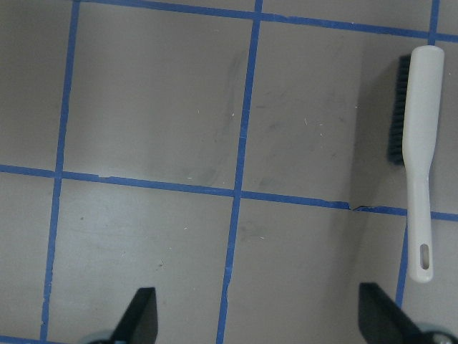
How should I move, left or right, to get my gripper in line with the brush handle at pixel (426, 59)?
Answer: right
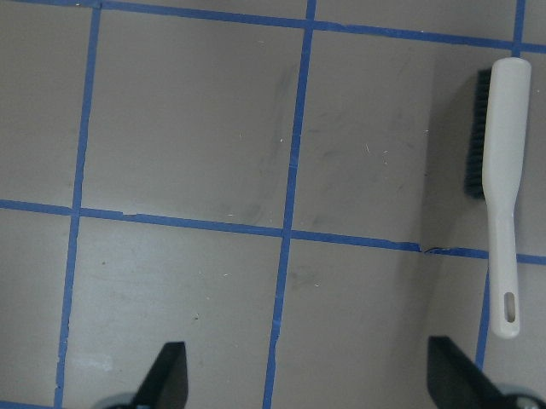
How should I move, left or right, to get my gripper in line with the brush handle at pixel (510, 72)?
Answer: right
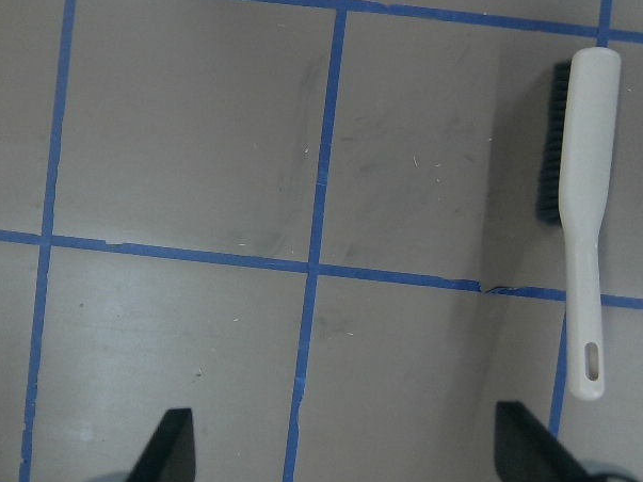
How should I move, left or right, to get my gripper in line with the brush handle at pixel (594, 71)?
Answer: right
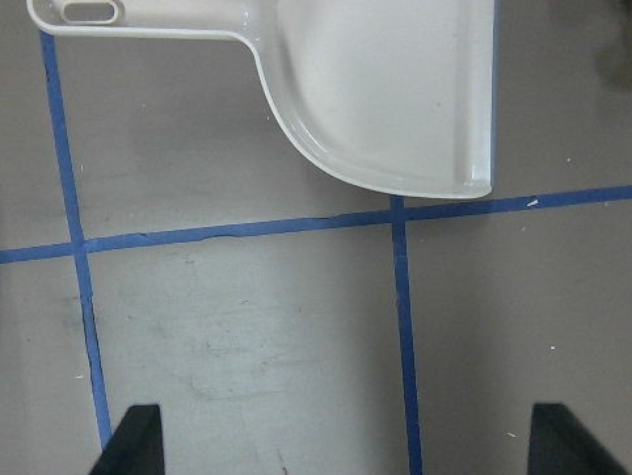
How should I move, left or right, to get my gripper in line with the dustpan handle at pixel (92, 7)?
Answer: left
